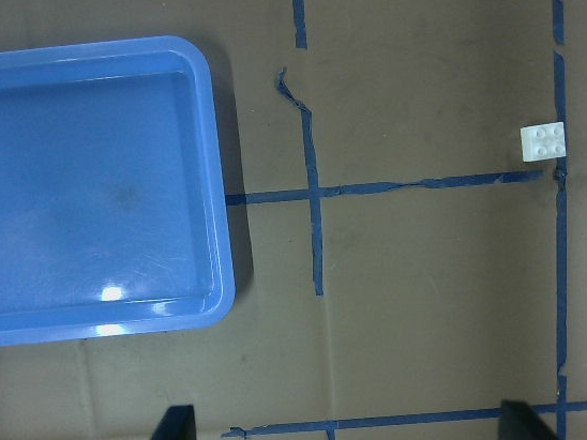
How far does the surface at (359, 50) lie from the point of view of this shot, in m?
About 0.465 metres
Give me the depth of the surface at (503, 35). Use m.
About 0.460 metres
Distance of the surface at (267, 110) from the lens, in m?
About 0.474 metres
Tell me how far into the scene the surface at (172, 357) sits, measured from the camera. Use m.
About 0.505 metres
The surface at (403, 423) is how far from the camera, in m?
About 0.506 metres
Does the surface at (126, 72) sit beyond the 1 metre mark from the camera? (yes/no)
No
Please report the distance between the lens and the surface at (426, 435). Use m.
About 0.505 metres
